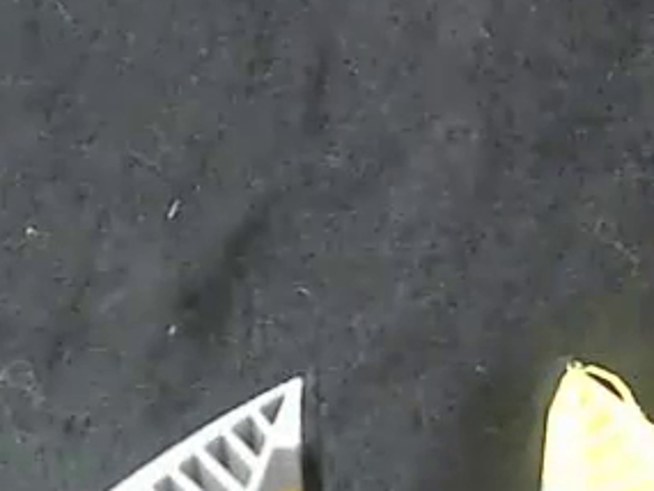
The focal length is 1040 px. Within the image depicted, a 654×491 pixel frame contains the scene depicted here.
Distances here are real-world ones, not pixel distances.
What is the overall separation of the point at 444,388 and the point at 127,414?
4.8cm

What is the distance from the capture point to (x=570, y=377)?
0.443 ft

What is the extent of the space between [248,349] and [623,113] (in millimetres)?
63

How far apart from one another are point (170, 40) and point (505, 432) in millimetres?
80

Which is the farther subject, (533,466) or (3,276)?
(3,276)

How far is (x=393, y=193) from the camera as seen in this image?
0.152m

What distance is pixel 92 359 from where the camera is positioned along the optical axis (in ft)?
0.522

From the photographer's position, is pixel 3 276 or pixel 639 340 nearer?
pixel 639 340

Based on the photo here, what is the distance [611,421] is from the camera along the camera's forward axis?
0.117m

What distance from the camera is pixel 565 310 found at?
14.2 cm

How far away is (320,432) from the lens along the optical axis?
146 millimetres

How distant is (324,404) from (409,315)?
0.018 meters

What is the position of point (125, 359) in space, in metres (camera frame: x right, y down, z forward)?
(-0.030, 0.017, 0.158)

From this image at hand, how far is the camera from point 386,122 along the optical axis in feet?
0.507

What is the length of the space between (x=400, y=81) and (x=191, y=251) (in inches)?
1.60

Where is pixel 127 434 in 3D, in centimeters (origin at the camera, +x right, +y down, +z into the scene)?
(-2.9, 2.8, 15.5)

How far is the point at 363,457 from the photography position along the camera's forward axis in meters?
0.145

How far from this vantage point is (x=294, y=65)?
16.0 centimetres

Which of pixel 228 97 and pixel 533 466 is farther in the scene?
pixel 228 97

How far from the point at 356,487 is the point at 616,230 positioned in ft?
0.166

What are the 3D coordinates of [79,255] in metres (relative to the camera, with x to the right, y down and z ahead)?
(-0.039, 0.002, 0.164)
